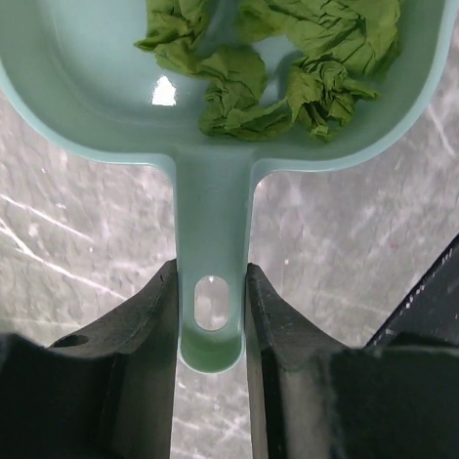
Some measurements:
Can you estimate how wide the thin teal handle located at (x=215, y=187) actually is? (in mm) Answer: around 24 millimetres
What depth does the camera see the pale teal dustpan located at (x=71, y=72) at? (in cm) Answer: around 14.0 centimetres
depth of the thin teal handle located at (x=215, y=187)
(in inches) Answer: around 5.0 inches
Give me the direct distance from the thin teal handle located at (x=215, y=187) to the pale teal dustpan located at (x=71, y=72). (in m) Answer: around 0.071 metres
